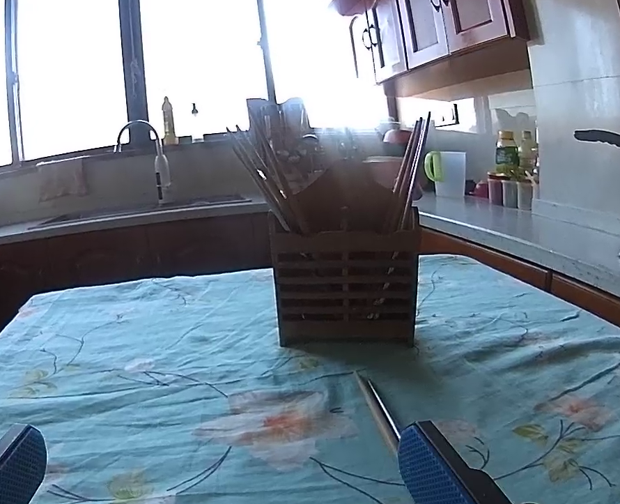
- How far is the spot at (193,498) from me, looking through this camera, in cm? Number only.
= 21.0
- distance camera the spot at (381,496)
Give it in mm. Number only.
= 216
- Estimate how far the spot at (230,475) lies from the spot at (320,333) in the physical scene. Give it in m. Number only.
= 0.209
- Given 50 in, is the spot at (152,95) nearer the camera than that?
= no
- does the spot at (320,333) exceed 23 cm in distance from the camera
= yes
